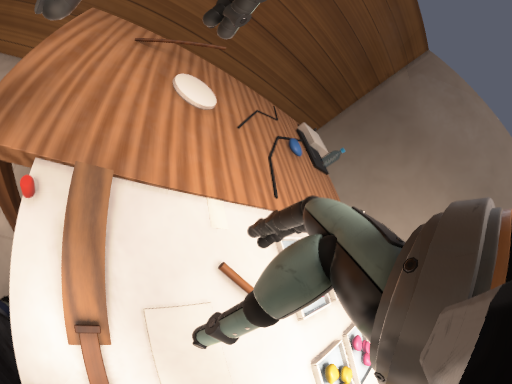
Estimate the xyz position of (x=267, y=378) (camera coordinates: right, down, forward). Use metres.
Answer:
(0.026, 0.417, 0.348)

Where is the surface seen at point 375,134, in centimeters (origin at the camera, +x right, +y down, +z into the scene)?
(129.3, -62.2, 200.2)

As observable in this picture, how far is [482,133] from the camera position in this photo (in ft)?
3.75

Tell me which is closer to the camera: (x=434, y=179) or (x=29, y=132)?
(x=29, y=132)

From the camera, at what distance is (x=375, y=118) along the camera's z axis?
2.02m

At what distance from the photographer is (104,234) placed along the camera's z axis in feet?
0.86

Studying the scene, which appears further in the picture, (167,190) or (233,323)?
(167,190)

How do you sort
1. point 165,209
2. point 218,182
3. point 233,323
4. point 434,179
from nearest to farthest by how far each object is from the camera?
1. point 233,323
2. point 165,209
3. point 218,182
4. point 434,179

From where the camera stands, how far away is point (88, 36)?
0.43 m

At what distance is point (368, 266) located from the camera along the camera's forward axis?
0.177 ft

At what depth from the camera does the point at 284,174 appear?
35.54 inches

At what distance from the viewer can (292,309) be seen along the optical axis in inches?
2.93

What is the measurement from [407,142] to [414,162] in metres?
0.23

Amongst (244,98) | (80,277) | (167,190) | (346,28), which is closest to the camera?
(80,277)

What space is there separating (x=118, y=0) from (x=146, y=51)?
0.87 meters

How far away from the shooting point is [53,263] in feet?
0.67

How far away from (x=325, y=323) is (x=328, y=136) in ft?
7.33

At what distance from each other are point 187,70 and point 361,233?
0.95 metres

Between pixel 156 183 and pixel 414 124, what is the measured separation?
2.34m

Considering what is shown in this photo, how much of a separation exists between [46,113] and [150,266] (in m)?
0.39

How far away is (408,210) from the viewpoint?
1.65m

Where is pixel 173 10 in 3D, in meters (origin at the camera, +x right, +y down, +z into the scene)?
(-0.564, -1.242, 1.007)
